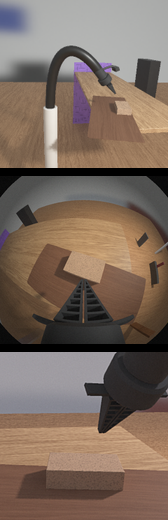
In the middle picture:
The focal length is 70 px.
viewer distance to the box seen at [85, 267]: 0.24 metres.
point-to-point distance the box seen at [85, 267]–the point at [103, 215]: 2.55 metres.
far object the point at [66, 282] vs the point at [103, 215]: The point at [103, 215].
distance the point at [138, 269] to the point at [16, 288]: 3.27 metres.
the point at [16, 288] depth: 1.01 metres.
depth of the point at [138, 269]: 1.15 metres.
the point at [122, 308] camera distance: 0.20 metres.
